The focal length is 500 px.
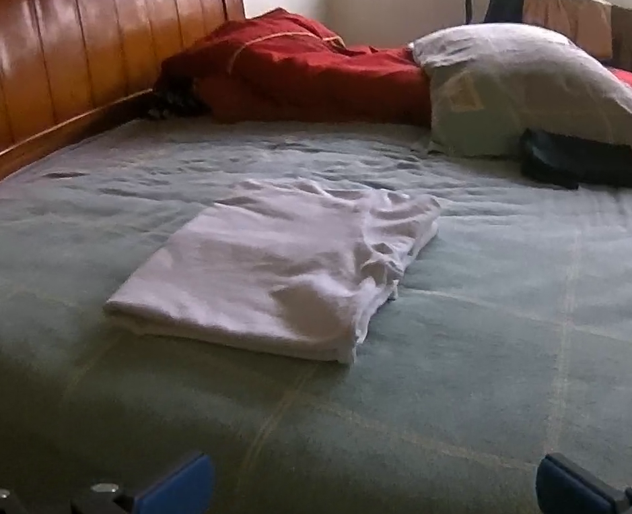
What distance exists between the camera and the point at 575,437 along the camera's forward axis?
25.3cm

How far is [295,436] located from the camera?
27.7cm

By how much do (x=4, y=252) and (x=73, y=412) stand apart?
31.8 cm

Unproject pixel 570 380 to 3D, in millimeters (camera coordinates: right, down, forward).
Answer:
(169, 79, 297)

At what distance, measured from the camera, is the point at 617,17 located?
159.6 centimetres

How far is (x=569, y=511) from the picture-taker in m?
0.098

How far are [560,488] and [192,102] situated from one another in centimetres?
116.9

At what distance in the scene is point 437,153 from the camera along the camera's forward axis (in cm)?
78.9

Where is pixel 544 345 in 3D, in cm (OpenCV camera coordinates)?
(16.4, 6.1, 33.1)

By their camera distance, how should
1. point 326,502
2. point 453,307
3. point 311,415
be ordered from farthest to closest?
point 453,307 → point 311,415 → point 326,502

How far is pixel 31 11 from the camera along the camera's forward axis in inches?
33.98

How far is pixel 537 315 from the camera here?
366 millimetres

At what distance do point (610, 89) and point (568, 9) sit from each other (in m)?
1.223

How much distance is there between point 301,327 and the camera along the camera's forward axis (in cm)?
33.7

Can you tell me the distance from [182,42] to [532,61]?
0.971m

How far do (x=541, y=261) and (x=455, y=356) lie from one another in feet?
0.599

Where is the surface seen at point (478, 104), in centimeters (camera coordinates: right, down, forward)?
(26.5, -26.6, 79.1)

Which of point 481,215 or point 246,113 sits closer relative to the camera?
point 481,215

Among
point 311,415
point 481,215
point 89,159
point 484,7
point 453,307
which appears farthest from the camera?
point 484,7

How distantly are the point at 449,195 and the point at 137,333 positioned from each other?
0.416 m

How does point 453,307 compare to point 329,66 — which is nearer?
point 453,307

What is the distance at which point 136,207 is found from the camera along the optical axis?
60.2 centimetres

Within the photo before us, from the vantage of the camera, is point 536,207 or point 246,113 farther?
point 246,113
